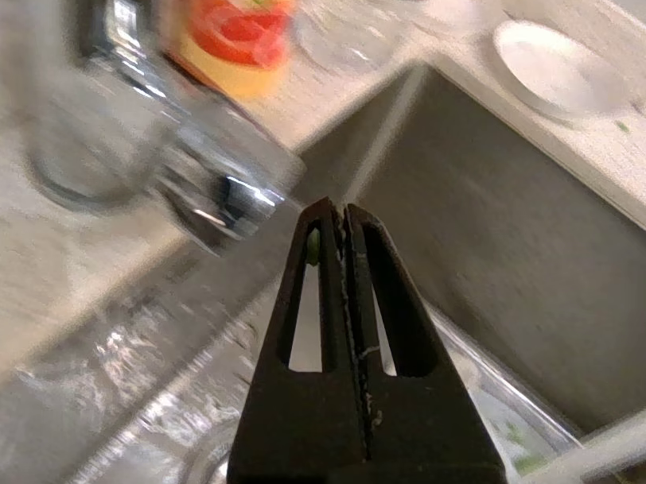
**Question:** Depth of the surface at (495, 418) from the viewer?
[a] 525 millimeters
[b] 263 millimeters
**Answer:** a

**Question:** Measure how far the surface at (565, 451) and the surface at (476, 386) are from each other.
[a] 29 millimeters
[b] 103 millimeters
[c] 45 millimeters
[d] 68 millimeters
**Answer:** b

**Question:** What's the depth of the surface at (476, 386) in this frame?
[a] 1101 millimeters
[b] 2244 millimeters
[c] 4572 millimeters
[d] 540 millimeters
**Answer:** d

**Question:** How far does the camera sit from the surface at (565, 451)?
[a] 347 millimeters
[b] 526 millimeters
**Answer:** b

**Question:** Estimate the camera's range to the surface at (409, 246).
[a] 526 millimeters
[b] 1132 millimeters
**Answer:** a

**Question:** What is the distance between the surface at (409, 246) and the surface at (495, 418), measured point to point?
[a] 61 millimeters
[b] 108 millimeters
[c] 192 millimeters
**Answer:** c

